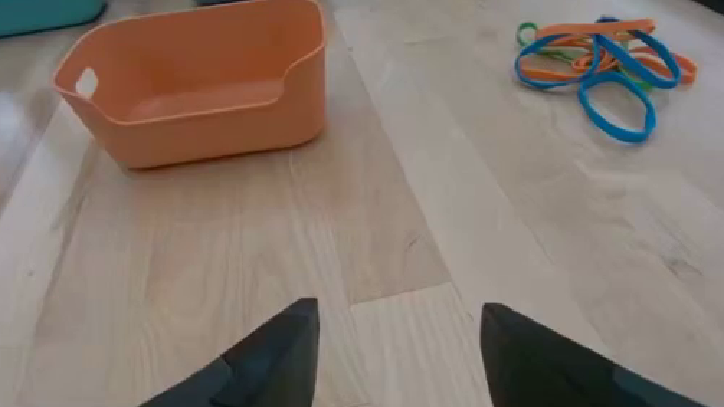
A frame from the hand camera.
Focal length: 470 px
The distance from the fingertips to the orange basket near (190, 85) is 29.6 centimeters.
